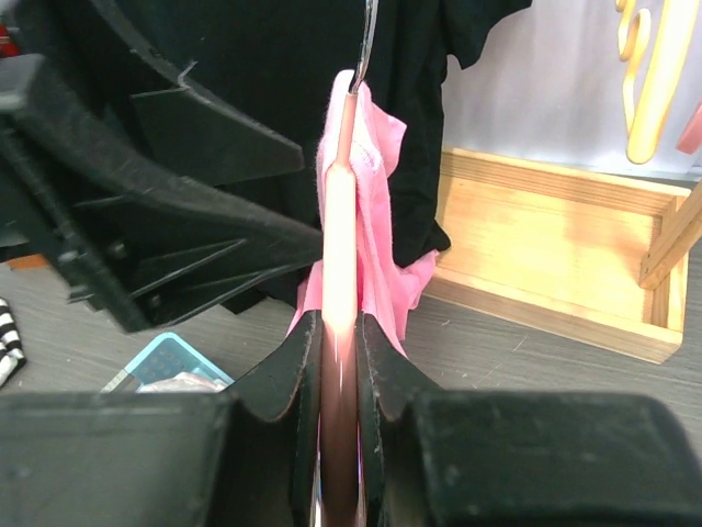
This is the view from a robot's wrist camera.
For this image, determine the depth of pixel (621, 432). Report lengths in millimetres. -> approximately 32 millimetres
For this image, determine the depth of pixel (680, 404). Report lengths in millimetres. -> approximately 459 millimetres
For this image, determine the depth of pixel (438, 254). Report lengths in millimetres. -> approximately 580 millimetres
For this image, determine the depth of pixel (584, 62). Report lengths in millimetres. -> approximately 569 millimetres
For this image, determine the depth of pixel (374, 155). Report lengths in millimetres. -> approximately 182 millimetres
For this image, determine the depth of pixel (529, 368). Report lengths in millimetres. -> approximately 505 millimetres
